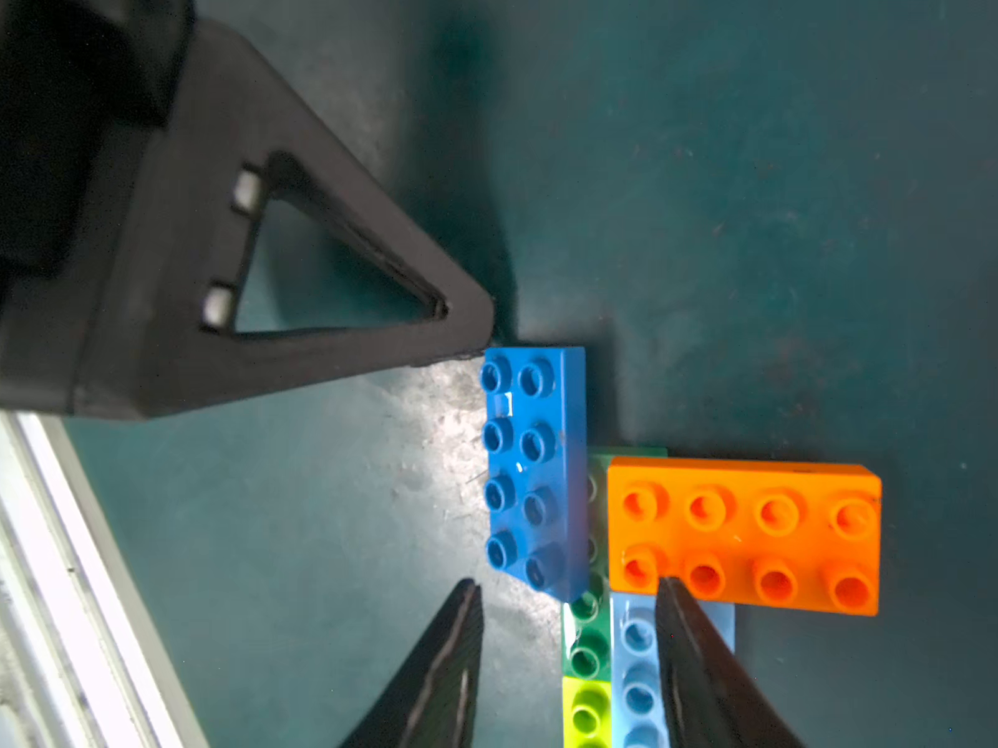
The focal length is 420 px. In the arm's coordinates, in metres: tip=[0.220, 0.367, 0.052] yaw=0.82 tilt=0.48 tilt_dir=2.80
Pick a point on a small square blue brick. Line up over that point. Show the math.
Small square blue brick: at (533, 380)
Going straight down, the gripper lands at: (567, 566)
Gap right in the image: about -0.011 m
Gap up in the image: about 0.047 m
Image right, in the arm's axes = (cos(yaw), sin(yaw)) = (cos(0.82), sin(0.82)) = (0.682, 0.731)
Image up, in the arm's axes = (-sin(yaw), cos(yaw)) = (-0.731, 0.682)
Move = gap right * image right + gap up * image up = -0.011 * (0.682, 0.731) + 0.047 * (-0.731, 0.682) = (-0.042, 0.024) m
Target = tip + move = (0.220, 0.367) + (-0.042, 0.024) = (0.178, 0.391) m
Distance to move = sqrt((-0.042)^2 + 0.024^2) = 0.048 m
Lined up before moving (within 0.02 m)? 0.048 >= 0.02, so no
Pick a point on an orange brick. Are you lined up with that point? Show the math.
Orange brick: at (766, 533)
Going straight down, the gripper lands at: (567, 566)
Gap right in the image: about 0.050 m
Gap up in the image: about 0.014 m
Image right, in the arm's axes = (cos(yaw), sin(yaw)) = (cos(0.82), sin(0.82)) = (0.682, 0.731)
Image up, in the arm's axes = (-sin(yaw), cos(yaw)) = (-0.731, 0.682)
Move = gap right * image right + gap up * image up = 0.050 * (0.682, 0.731) + 0.014 * (-0.731, 0.682) = (0.024, 0.046) m
Target = tip + move = (0.220, 0.367) + (0.024, 0.046) = (0.244, 0.413) m
Distance to move = sqrt(0.024^2 + 0.046^2) = 0.052 m
Lined up (within 0.02 m)? 0.052 >= 0.02, so no
